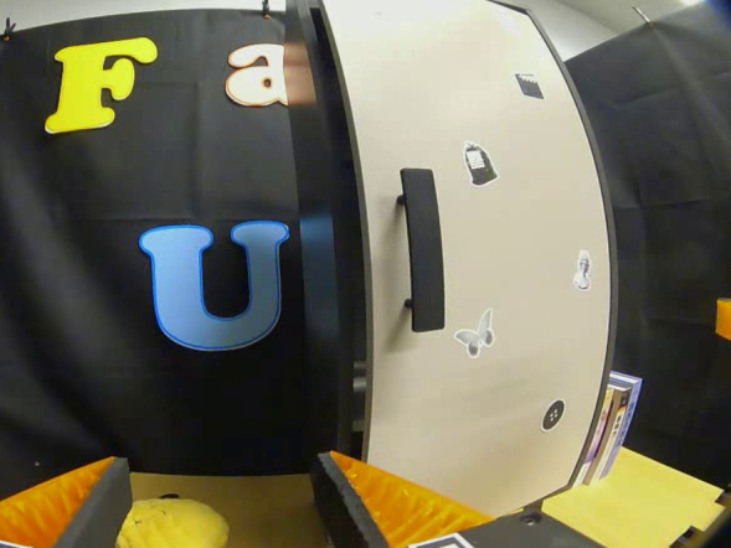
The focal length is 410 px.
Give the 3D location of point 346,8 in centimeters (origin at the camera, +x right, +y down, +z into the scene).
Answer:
(1.5, -37.3, 39.8)

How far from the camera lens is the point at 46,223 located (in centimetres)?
63.7

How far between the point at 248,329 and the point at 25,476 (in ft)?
2.376

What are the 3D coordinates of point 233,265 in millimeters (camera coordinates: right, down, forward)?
(-275, -19, 800)

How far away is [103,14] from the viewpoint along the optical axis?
705mm

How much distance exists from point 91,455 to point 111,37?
122.3cm

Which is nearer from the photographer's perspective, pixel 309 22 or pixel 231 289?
pixel 309 22

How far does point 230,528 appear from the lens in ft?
1.845

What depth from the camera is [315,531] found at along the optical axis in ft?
1.933

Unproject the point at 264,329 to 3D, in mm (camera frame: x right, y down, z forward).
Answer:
(-211, 135, 820)

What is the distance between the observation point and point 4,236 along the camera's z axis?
588 mm

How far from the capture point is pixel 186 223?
0.769 meters

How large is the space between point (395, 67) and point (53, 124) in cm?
78.8

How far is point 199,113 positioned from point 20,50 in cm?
58.7

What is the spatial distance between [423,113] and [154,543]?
0.729m

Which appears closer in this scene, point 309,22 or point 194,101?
point 309,22

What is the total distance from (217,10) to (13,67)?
0.602 meters

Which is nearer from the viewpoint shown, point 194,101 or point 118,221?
point 118,221

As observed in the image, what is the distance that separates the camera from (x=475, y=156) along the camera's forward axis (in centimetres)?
43.0

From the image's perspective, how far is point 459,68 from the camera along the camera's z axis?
434 millimetres

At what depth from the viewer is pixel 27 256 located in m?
0.614
